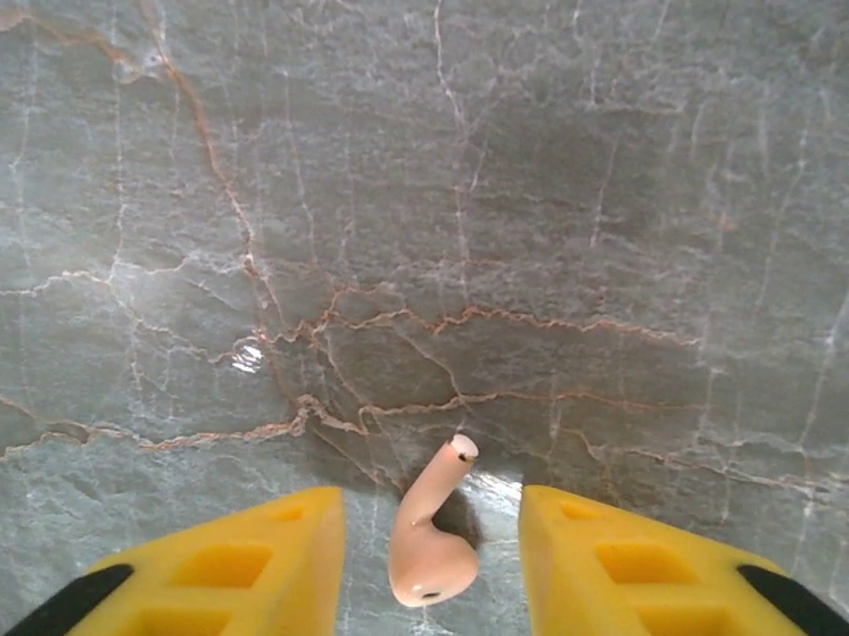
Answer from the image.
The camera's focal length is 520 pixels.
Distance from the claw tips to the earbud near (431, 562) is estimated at 1 cm.
